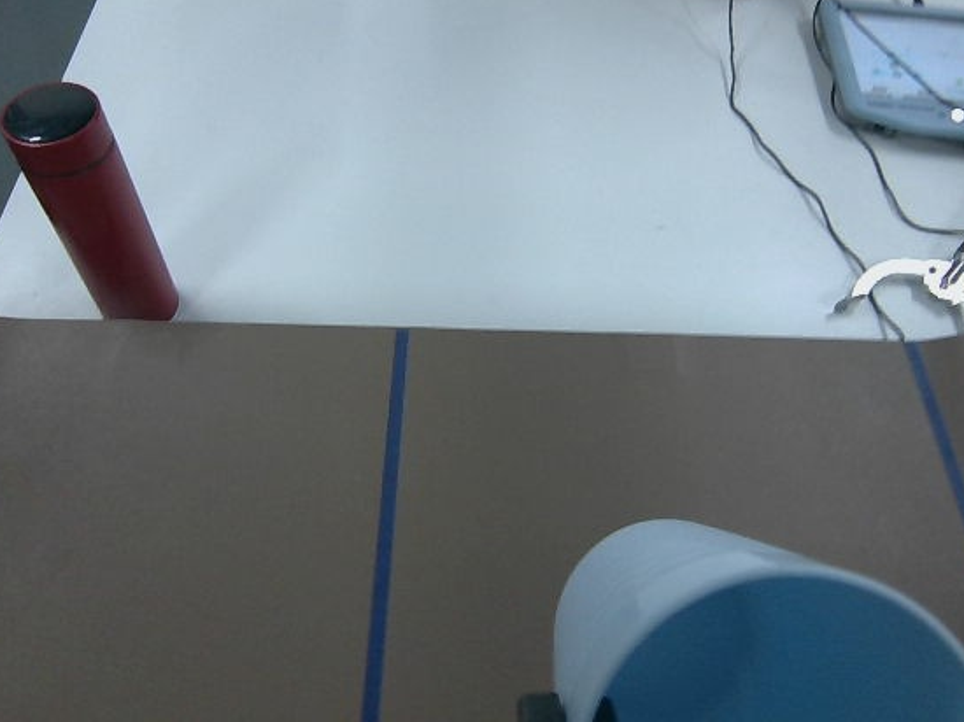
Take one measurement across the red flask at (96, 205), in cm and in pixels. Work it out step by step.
Real span ≈ 6.1 cm
Endpoints: (54, 227), (134, 187)
Apparent span = √((134 - 54)² + (227 - 187)²) = 89 px
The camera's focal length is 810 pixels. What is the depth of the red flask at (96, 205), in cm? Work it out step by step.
Depth = focal length × real span / apparent span = 810 × 6.1 / 89 = 55.5 cm
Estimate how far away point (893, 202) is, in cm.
84.4
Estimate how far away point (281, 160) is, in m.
0.820
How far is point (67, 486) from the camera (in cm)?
51.4
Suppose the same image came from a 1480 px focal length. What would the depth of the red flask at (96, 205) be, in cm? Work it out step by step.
Depth = focal length × real span / apparent span = 1480 × 6.1 / 89 = 101.4 cm
